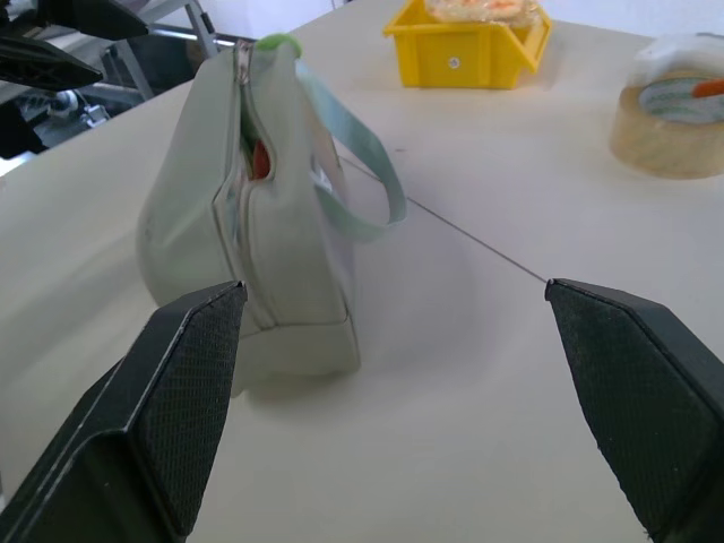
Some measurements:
Operator: Is the spot at pixel x=471, y=248 nearer to the camera than the spot at pixel x=137, y=342, or the other way round?
A. the spot at pixel x=137, y=342
B. the spot at pixel x=471, y=248
Robot: A. the spot at pixel x=137, y=342
Operator: Find the depth of the spot at pixel x=456, y=50.
A. 1.57 m
B. 0.51 m
C. 0.89 m
Robot: B. 0.51 m
Operator: Quick sanity check: the spot at pixel x=162, y=263 more than 0.3 m out from the camera?
A. Yes
B. No
Robot: B. No
Operator: What distance separates the spot at pixel x=664, y=189 from the camera?
A. 0.36 m
B. 0.18 m
Robot: A. 0.36 m
